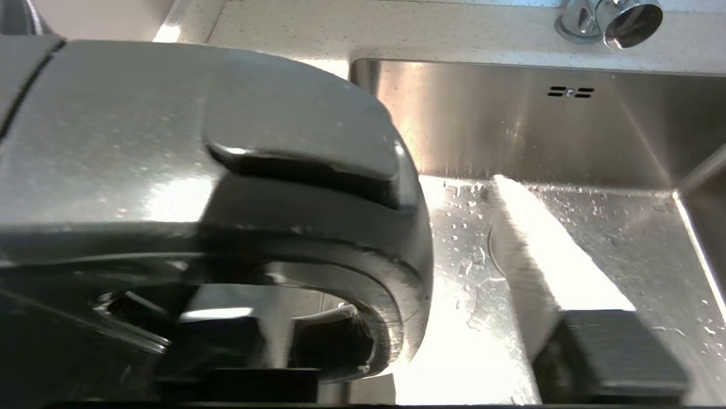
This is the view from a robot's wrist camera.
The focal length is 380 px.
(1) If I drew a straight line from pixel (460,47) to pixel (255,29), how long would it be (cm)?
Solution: 22.4 cm
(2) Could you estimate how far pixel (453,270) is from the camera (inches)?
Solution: 20.0 in
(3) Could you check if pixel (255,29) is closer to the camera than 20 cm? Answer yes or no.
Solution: No
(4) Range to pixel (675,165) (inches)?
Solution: 19.6 in
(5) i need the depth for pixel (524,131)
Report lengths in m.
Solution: 0.474 m
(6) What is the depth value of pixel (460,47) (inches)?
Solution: 15.5 in
